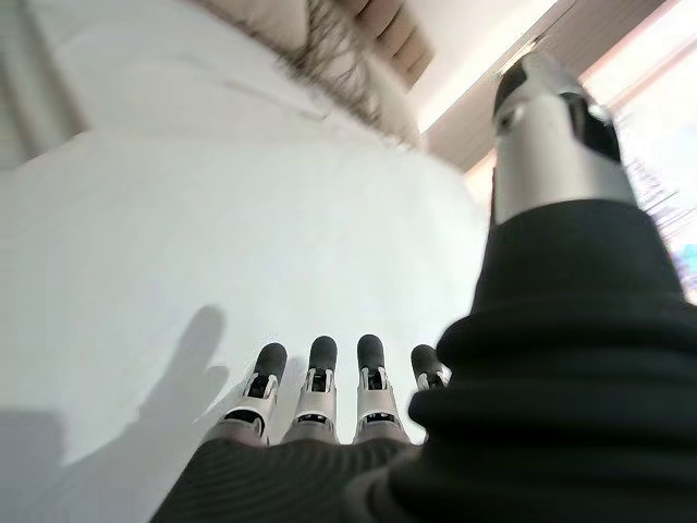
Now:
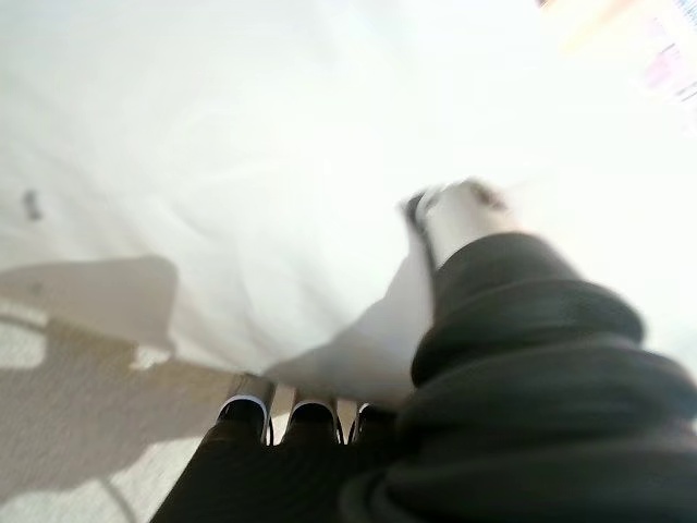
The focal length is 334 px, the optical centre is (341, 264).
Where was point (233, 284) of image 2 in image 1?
out of view
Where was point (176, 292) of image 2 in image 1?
out of view
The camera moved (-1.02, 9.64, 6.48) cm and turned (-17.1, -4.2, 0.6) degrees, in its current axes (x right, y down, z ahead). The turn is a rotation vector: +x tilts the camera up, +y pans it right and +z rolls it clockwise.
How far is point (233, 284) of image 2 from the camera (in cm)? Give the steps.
In image 1: out of view, so can't triangulate
Depth by eye ~ 13.1 cm
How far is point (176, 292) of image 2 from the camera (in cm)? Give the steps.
In image 1: out of view, so can't triangulate
Depth by eye ~ 13.2 cm
